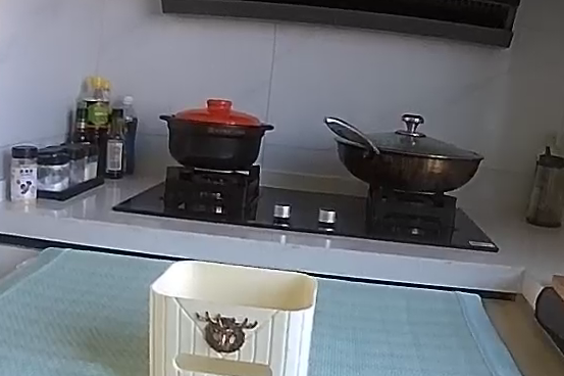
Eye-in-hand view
Can the hand, opened 0.1 m, get around the red-lidded pot?
A) No
B) Yes
A
